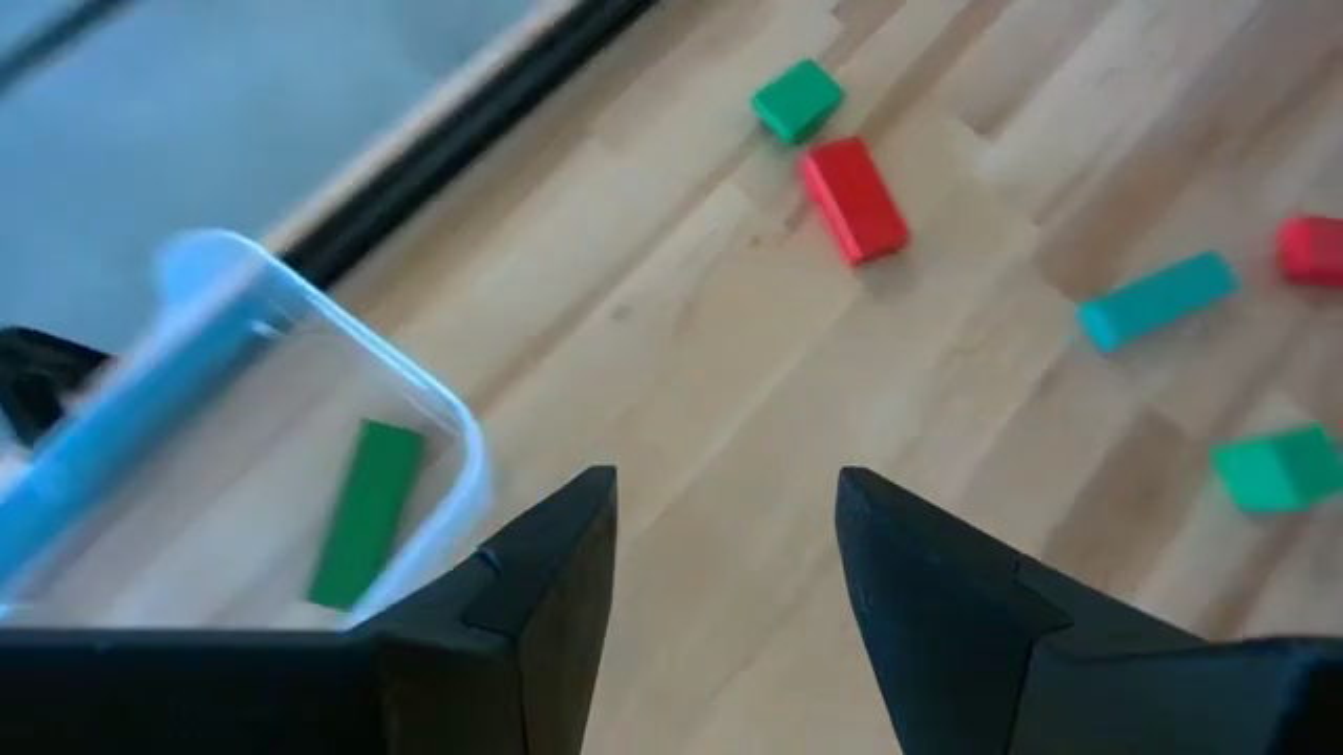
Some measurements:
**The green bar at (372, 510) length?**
roughly 7.7 cm

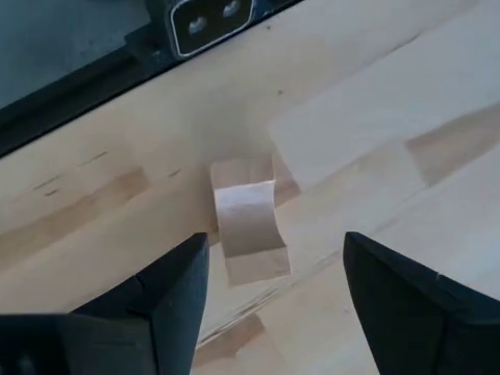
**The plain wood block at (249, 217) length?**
roughly 5.8 cm

